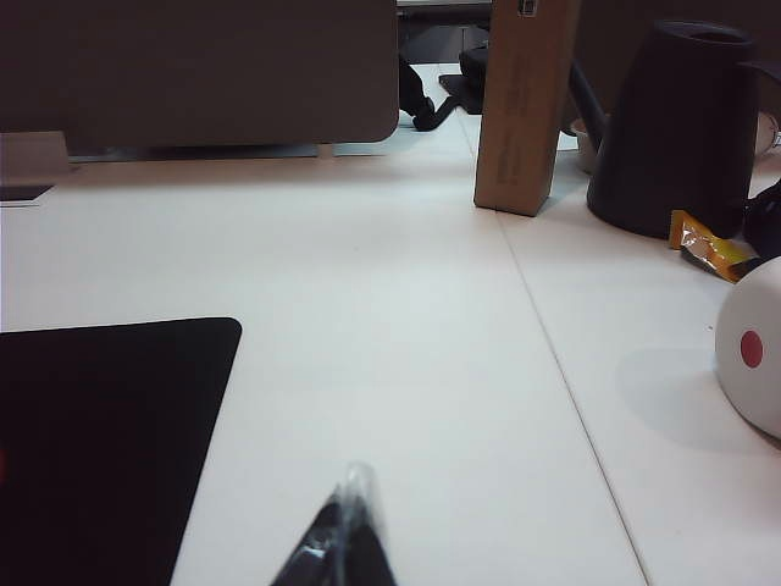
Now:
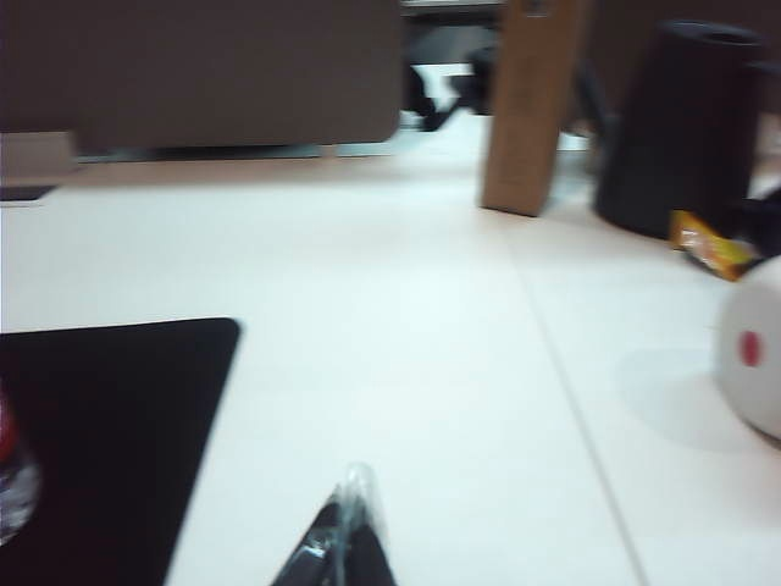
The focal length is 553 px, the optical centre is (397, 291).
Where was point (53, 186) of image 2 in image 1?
[51, 185]
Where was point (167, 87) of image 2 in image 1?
[165, 86]
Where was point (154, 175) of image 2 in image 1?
[151, 174]
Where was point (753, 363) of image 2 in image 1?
[753, 363]
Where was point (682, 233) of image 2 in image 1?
[682, 233]
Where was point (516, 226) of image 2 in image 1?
[515, 226]
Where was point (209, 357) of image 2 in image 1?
[208, 357]
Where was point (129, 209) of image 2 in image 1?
[127, 208]
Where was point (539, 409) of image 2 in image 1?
[540, 409]
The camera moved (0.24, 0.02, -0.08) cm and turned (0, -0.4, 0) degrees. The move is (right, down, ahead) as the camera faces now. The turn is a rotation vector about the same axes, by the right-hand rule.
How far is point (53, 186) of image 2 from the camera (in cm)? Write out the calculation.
Same point in image 1: (51, 185)
Lens distortion: small
Corrected for the turn = (51, 185) rotated by (0, 0.4, 0) degrees = (56, 185)
Parallax in x = 56 - 53 = 3 px, too small to triangulate
Depth ≈ 67.2 cm
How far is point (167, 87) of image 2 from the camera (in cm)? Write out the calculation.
Same point in image 1: (165, 86)
Lens distortion: small
Corrected for the turn = (165, 86) rotated by (0, 0.4, 0) degrees = (170, 87)
Parallax in x = 170 - 167 = 3 px, too small to triangulate
Depth ≈ 69.3 cm
